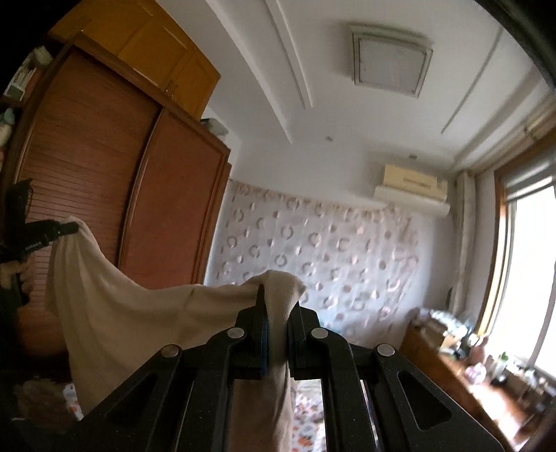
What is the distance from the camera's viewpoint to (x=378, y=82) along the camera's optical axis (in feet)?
3.513

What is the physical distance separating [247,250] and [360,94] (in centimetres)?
188.3

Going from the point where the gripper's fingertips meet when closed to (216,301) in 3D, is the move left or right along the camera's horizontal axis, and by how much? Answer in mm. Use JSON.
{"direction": "left", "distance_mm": 51}

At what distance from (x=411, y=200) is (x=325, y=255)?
3.433 feet

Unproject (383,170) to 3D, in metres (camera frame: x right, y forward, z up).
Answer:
(1.118, 2.029, 0.697)

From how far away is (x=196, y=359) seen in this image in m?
0.069

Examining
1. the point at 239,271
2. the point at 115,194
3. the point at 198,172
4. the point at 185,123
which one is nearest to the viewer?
the point at 115,194

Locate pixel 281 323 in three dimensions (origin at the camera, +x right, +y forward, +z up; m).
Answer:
(0.001, 0.097, -0.042)

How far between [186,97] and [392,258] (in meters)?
2.320

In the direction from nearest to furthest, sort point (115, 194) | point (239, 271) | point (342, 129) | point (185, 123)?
point (115, 194)
point (185, 123)
point (342, 129)
point (239, 271)

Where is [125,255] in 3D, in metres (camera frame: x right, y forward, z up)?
(-0.817, 0.938, -0.100)

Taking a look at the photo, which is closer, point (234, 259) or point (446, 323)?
point (446, 323)

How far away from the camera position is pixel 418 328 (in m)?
1.467

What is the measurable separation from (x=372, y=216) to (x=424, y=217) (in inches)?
24.00

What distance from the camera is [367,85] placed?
3.736 ft

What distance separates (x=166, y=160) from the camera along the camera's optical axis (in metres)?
1.083

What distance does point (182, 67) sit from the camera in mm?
1029

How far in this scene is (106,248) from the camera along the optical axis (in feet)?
2.709

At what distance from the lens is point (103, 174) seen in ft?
2.393

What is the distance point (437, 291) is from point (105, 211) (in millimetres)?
2856

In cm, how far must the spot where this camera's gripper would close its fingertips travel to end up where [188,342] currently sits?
8.5

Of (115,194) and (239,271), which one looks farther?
(239,271)

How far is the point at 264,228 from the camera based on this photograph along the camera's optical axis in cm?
230.5

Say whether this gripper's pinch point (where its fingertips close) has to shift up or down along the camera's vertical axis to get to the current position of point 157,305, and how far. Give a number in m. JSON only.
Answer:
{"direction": "down", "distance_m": 0.026}

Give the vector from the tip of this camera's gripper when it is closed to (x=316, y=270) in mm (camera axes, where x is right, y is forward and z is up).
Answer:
(386, 2042, -313)

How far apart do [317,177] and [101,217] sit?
198.9 cm

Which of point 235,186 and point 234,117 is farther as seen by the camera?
point 235,186
